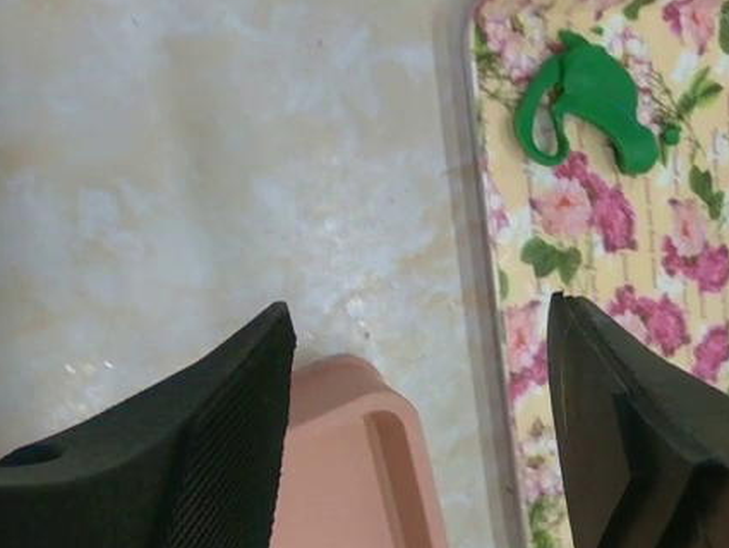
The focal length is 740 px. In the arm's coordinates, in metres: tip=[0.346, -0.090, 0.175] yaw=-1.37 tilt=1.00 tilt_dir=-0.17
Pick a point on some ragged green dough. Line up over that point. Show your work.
Ragged green dough: pixel (592, 83)
Where the gripper would land: (227, 280)
Gap right in the image ≈ 0.171 m
Gap up in the image ≈ 0.092 m
Image right, in the arm's axes = (cos(yaw), sin(yaw)) = (cos(-1.37), sin(-1.37)) = (0.199, -0.980)
Image up, in the arm's axes = (-sin(yaw), cos(yaw)) = (0.980, 0.199)
Move = gap right · image right + gap up · image up = 0.171 · (0.199, -0.980) + 0.092 · (0.980, 0.199) = (0.124, -0.149) m
New position = tip + move = (0.346, -0.090) + (0.124, -0.149) = (0.470, -0.239) m
Length of the move = √(0.124² + (-0.149)²) = 0.194 m
Lined up before moving (within 0.02 m)? 0.194 ≥ 0.02, so no
